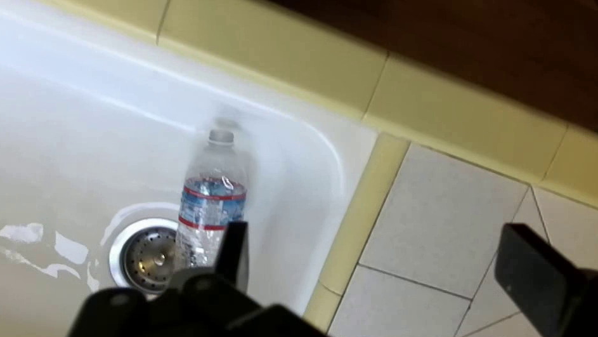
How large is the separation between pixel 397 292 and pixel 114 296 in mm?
319

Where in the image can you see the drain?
[149,257]

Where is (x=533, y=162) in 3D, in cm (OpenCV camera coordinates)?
(18.7, -0.5, 37.9)

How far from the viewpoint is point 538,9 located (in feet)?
4.540

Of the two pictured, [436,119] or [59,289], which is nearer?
[436,119]

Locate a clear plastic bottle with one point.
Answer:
(214,203)

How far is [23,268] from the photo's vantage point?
55.2 centimetres

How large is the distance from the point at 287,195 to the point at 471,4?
1.099m

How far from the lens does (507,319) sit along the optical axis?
0.403 m

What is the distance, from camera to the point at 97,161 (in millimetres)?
527

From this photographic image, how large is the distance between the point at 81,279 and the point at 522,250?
0.543 m

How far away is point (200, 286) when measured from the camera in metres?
0.111

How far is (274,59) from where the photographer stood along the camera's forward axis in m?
0.342

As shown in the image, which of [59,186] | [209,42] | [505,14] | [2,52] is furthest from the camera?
[505,14]

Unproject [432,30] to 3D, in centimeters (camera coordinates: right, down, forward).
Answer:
(37.9, -39.2, 136.6)

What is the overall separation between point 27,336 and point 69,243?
13.4cm

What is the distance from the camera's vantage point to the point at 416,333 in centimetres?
39.6

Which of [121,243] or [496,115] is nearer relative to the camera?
[496,115]

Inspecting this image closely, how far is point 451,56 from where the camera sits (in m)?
1.390
